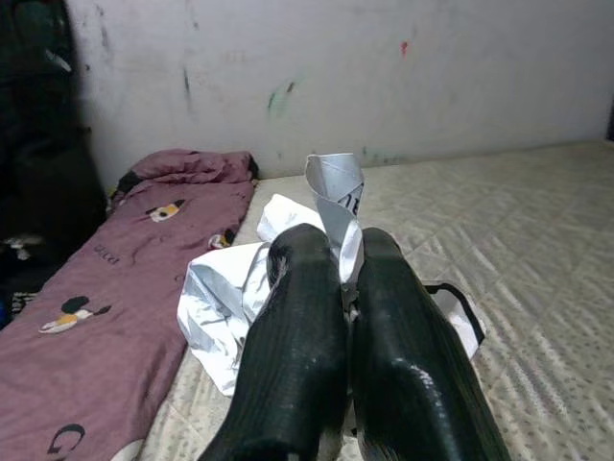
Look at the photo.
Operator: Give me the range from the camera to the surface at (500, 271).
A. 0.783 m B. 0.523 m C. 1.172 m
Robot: A
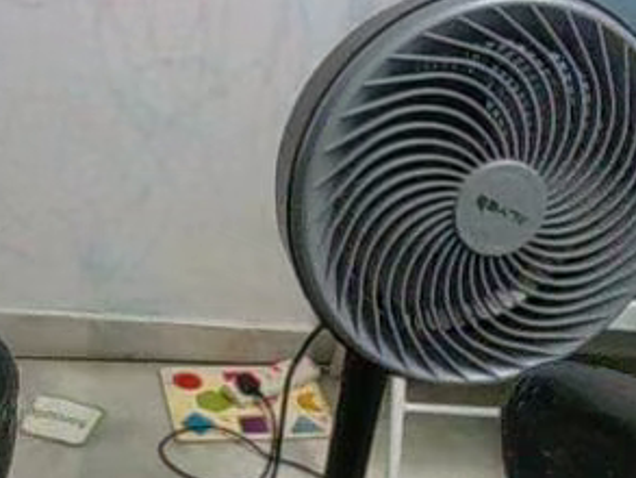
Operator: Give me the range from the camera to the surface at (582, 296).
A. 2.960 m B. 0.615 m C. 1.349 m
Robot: B
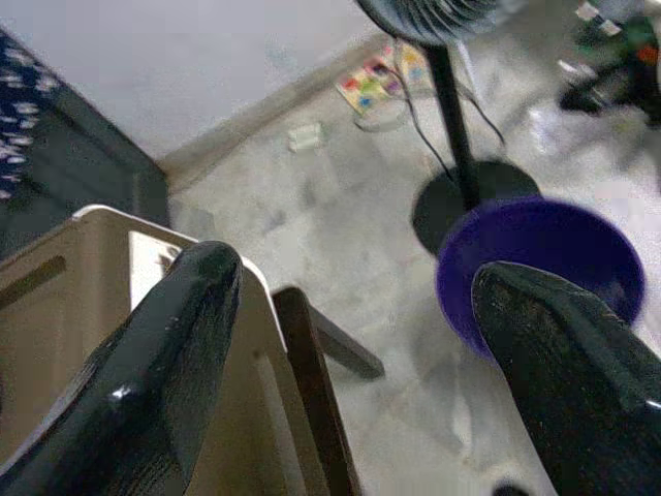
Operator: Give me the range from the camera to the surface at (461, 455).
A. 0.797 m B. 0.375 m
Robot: A
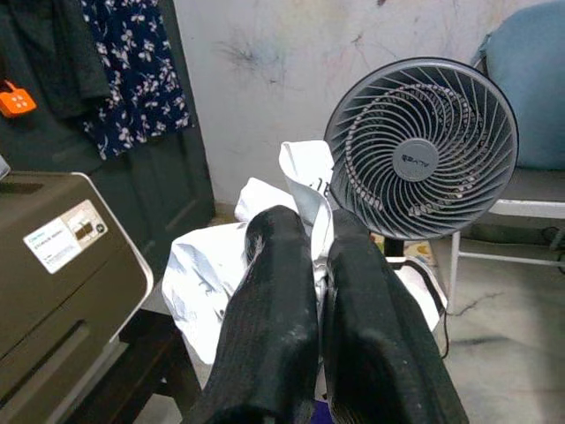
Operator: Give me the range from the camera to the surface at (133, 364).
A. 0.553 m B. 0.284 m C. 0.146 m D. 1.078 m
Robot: A
